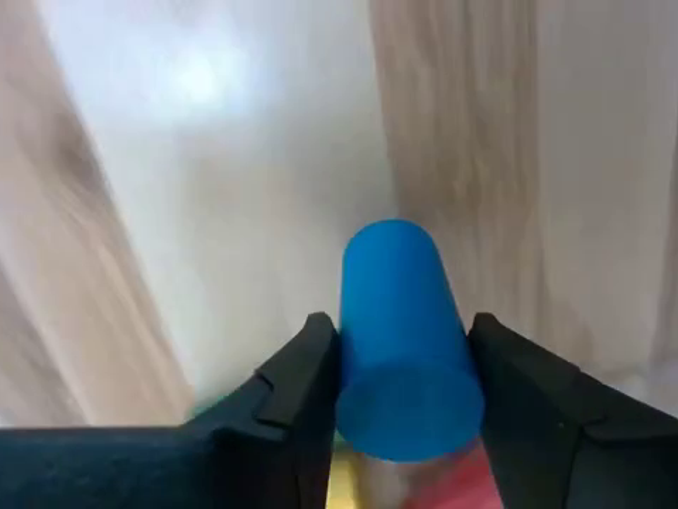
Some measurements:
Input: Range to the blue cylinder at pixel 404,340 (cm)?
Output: 8.4 centimetres
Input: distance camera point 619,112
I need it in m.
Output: 0.132 metres
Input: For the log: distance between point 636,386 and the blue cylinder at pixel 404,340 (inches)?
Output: 5.7 inches
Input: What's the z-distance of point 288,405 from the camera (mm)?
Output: 64 millimetres
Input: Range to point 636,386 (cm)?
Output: 17.5 centimetres
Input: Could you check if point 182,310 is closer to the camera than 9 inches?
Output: Yes
